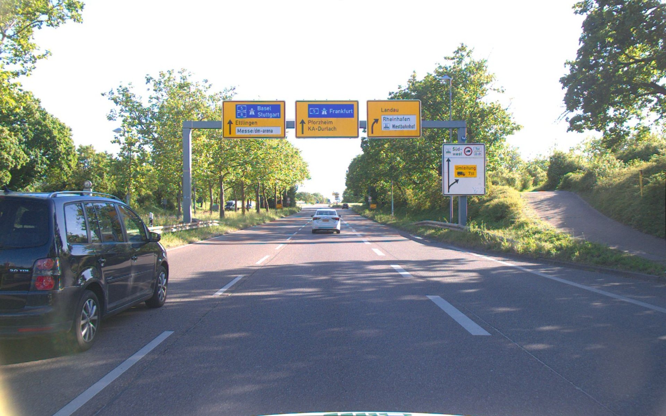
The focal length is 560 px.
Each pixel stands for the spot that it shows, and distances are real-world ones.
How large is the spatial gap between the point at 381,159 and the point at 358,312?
5214 cm

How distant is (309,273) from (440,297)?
167 inches

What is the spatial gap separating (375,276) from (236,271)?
3.48 m

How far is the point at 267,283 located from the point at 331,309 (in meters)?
3.16

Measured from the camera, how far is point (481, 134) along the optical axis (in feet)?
128

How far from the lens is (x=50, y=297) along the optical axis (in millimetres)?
5070

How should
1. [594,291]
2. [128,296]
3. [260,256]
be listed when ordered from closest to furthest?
1. [128,296]
2. [594,291]
3. [260,256]

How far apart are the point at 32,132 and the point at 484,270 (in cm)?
5814

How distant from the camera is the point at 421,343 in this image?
22.0ft

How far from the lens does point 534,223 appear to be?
2285 centimetres

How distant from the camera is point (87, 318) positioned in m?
6.01

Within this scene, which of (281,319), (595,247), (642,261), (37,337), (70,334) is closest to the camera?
(37,337)

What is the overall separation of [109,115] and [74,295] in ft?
118

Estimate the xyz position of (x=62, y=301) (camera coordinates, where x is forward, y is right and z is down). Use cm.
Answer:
(553, -272, 91)

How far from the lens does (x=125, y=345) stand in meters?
6.30

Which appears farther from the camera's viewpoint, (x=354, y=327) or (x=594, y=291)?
(x=594, y=291)

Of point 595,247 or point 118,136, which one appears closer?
point 595,247

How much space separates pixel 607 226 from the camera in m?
21.3

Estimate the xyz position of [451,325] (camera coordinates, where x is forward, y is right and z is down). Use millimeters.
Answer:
(7713, 1559, 1579)

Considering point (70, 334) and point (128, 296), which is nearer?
point (70, 334)

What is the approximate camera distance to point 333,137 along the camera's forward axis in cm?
3064

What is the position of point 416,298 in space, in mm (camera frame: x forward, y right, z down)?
(9898, 1381, 1585)

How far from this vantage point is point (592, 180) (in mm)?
30571
